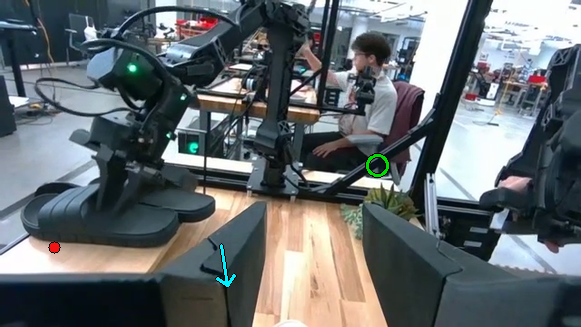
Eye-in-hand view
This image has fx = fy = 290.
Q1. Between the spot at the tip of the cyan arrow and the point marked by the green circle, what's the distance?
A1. about 68.8 centimetres

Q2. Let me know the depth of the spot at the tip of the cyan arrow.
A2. about 6.5 centimetres

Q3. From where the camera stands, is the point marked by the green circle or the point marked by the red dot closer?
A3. the point marked by the red dot

